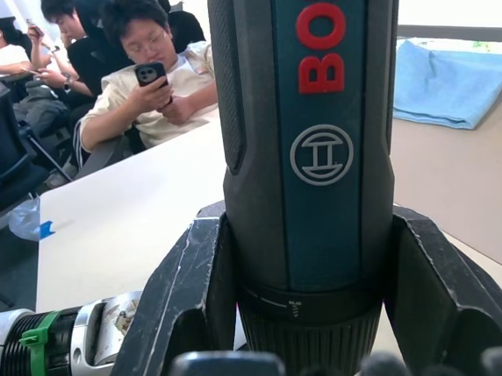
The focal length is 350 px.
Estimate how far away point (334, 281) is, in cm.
7.2
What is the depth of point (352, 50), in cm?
6.0
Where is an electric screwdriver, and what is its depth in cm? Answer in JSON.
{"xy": [303, 31], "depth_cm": 5.8}
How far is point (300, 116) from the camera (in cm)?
6.1
